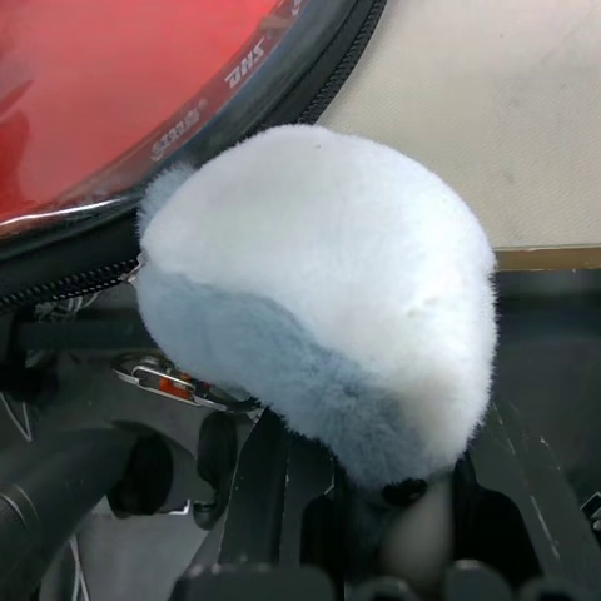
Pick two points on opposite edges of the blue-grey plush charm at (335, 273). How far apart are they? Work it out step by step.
True span: about 3.8 cm
Edges: (256, 396), (410, 159)
Span in the image = sqrt((410 - 256)^2 + (396 - 159)^2) = 283 px
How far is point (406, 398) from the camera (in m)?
0.056
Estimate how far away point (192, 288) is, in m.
0.063
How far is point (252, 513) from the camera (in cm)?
6.1
